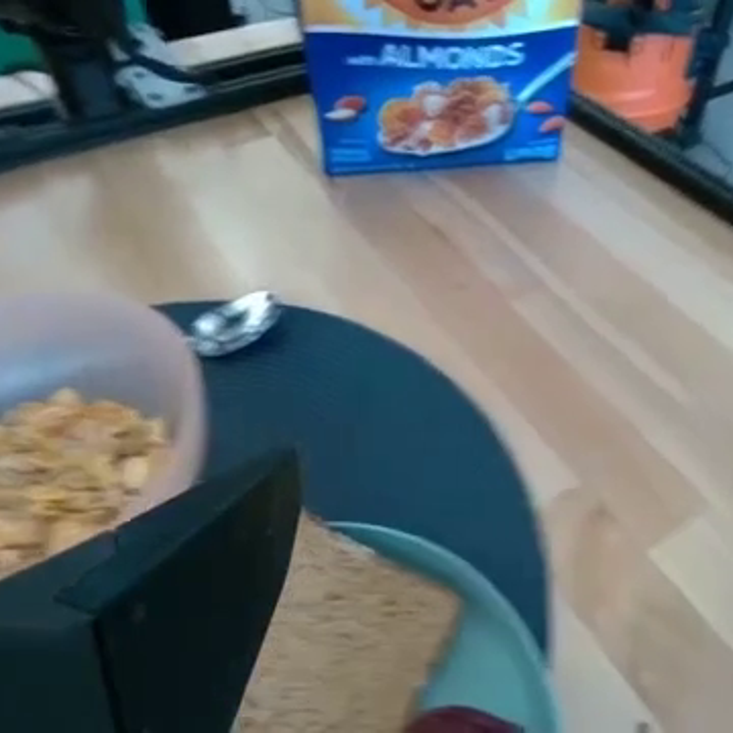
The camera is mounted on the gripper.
Estimate the sideways and vertical offset of the box at pixel (438,72) from the gripper's line of sight.
(a) 0.03 m to the left / 0.08 m down
(b) 0.03 m to the left / 0.08 m up
(c) 0.03 m to the right / 0.08 m down
(d) 0.03 m to the right / 0.08 m up
-> (b) 0.03 m to the left / 0.08 m up
Is the metal spoon at pixel (231,326) left or right of the robot hand?
(a) left
(b) right
-> (a) left
I'm teleoperating. How do I nudge the gripper in its own frame to get to the toast slice at pixel (365,617)?
(a) 0.05 m to the left / 0.14 m down / 0.12 m forward
(b) 0.05 m to the left / 0.14 m up / 0.12 m forward
(c) 0.05 m to the right / 0.14 m down / 0.12 m forward
(d) 0.05 m to the right / 0.14 m up / 0.12 m forward
-> (a) 0.05 m to the left / 0.14 m down / 0.12 m forward
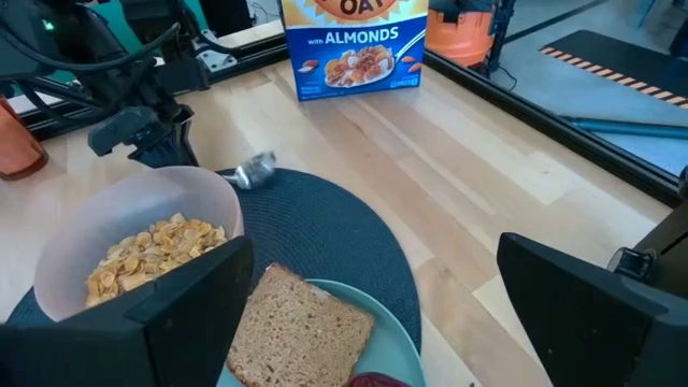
Estimate the sideways and vertical offset of the toast slice at pixel (302,337) from the gripper's line of sight.
(a) 0.04 m to the right / 0.15 m up
(b) 0.04 m to the right / 0.15 m down
(c) 0.04 m to the left / 0.15 m up
(d) 0.04 m to the left / 0.15 m down
-> (d) 0.04 m to the left / 0.15 m down
Is the bowl at pixel (166,191) left or right of the robot hand?
(a) right
(b) left
-> (b) left
